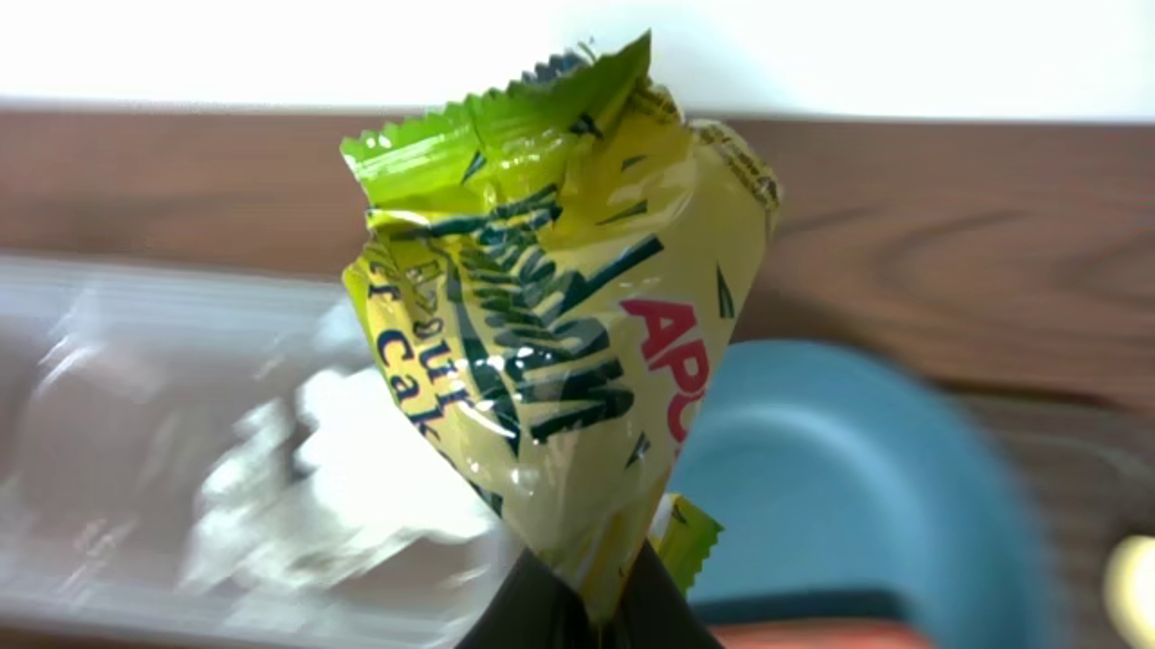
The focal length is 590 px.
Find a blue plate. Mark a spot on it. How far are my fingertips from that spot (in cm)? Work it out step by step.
Where the fingertips would meet: pixel (576, 533), depth ≈ 9.5 cm
Blue plate: pixel (856, 485), depth ≈ 28.8 cm
Forward = object depth − fingertip depth = 28.8 − 9.5 = 19.3 cm
Right of the fingertips ≈ 13.6 cm
Down from the fingertips ≈ 4.5 cm
Total distance = √(forward² + right² + down²) = √(19.3² + 13.6² + 4.5²) = 24.0 cm
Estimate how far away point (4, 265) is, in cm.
36.4
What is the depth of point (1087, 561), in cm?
27.6
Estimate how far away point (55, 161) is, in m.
0.40
